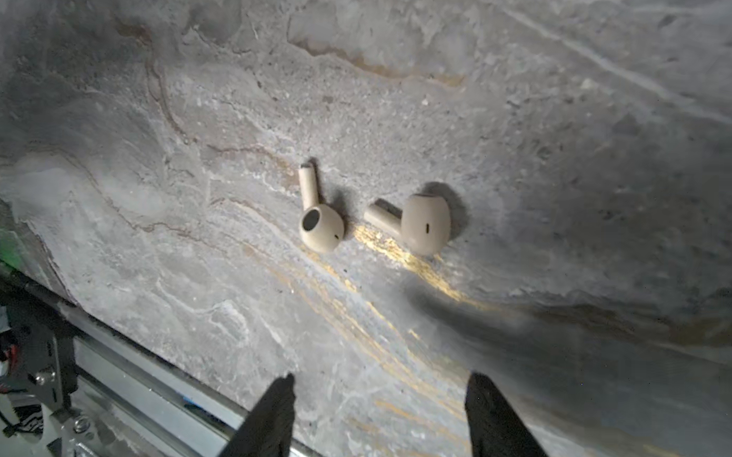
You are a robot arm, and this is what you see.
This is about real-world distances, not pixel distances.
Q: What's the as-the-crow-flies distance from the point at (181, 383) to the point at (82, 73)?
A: 17 centimeters
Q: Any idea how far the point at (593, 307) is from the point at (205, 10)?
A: 17 centimeters
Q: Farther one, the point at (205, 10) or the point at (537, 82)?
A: the point at (205, 10)
